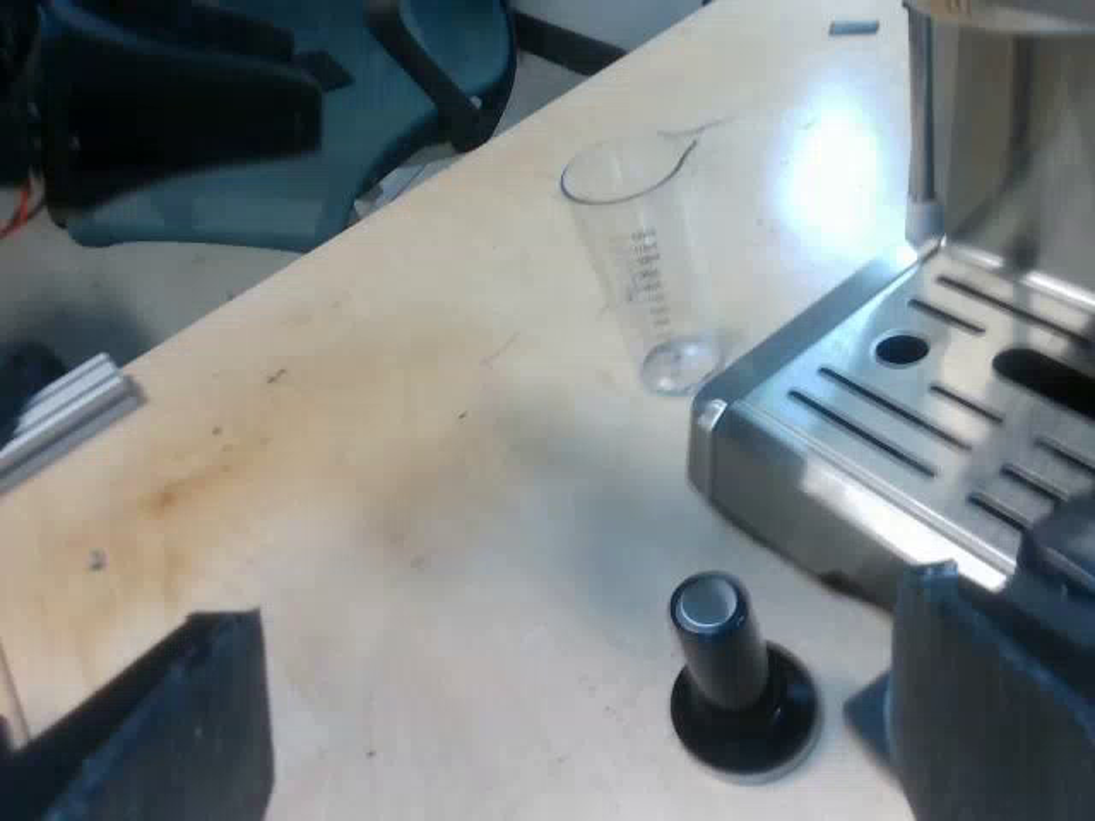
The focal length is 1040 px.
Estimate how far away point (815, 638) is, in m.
0.377
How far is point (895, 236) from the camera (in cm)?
52.0
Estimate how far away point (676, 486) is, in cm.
44.7
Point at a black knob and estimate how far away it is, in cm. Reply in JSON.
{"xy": [743, 708], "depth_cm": 34.2}
